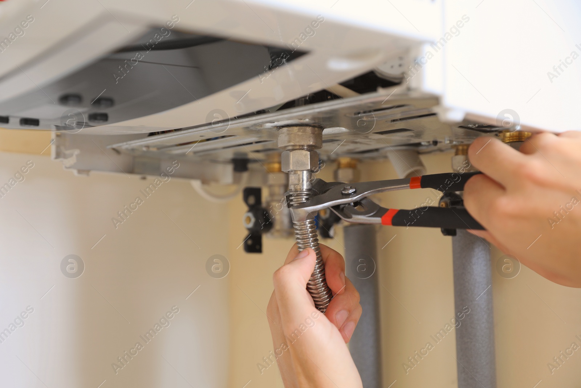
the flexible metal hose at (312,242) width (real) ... 1.5 cm
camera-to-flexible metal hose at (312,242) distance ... 38.3 cm
